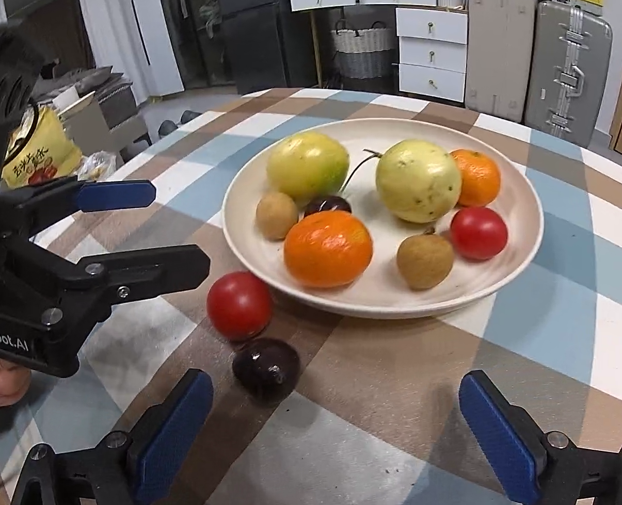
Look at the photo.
**Question:** How far away does the spot at pixel (437,325) sit from the point where this was shot? Tell me briefly.
**Answer:** Maybe 0.163 m.

**Question:** How far away does the spot at pixel (328,336) sit from the point where this was shot? Tell me briefly.
**Answer:** Maybe 0.170 m.

**Question:** How far away does the spot at pixel (449,70) sit from the point where this was shot? Tell me briefly.
**Answer:** Maybe 1.481 m.

**Question:** How far away does the spot at pixel (396,43) sit from the point where this was shot? Tell me briefly.
**Answer:** Maybe 1.703 m.

**Question:** How far away does the spot at pixel (204,187) sit from the point where this was shot? Tell me briefly.
**Answer:** Maybe 0.313 m.

**Question:** How far away does the spot at pixel (277,303) sit from the point where this was shot? Tell me briefly.
**Answer:** Maybe 0.191 m.

**Question:** quick q: the spot at pixel (90,111) under 0.7 m from the cam?
**Answer:** No

**Question:** If you stretched a string from the spot at pixel (204,187) straight to the spot at pixel (396,43), how long would it be? Tell me briefly.
**Answer:** 2.029 m or so.

